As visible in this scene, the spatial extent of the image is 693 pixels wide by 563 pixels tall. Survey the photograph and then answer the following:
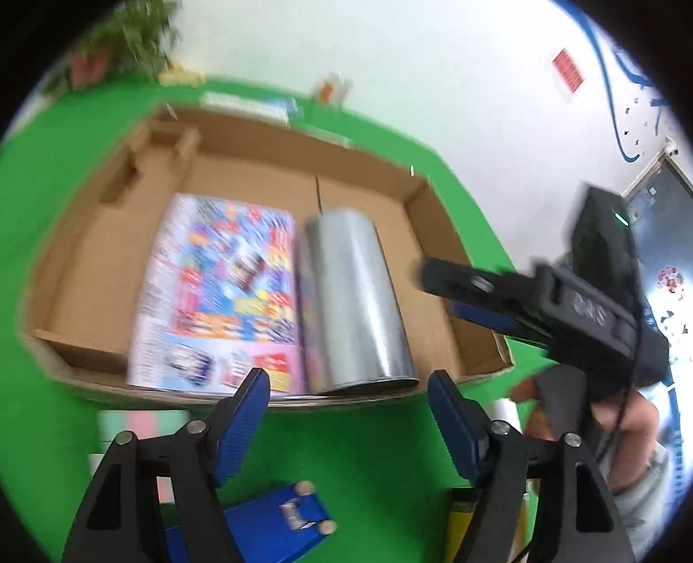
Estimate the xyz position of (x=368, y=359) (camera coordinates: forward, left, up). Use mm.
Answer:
(180, -15, -53)

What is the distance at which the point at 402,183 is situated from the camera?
0.454 m

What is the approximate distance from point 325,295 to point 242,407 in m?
0.130

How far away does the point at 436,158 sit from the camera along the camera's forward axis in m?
0.926

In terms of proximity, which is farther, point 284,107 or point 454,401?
point 284,107

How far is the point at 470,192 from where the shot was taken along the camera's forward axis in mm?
1222

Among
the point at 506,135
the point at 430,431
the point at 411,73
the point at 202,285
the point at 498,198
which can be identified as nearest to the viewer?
the point at 202,285

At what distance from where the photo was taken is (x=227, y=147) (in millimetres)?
342

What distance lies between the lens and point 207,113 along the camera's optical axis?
28.8cm

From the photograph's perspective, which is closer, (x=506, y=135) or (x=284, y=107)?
(x=284, y=107)

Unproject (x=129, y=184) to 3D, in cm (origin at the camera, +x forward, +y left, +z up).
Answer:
(19.7, 22.3, 10.4)

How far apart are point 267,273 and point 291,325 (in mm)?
52

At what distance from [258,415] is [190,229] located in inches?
7.48

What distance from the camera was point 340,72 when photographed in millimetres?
691

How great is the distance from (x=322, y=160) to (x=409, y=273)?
0.221m

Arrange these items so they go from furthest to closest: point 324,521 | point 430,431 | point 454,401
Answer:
point 430,431 > point 324,521 > point 454,401

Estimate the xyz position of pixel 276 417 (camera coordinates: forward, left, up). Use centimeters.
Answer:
(20.5, 6.0, -11.6)

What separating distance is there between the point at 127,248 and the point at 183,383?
113mm

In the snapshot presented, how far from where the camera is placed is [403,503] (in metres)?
0.197

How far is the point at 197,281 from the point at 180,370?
0.246 ft

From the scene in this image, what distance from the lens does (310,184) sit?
398 millimetres

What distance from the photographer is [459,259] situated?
364 millimetres

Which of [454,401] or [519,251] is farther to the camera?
[519,251]
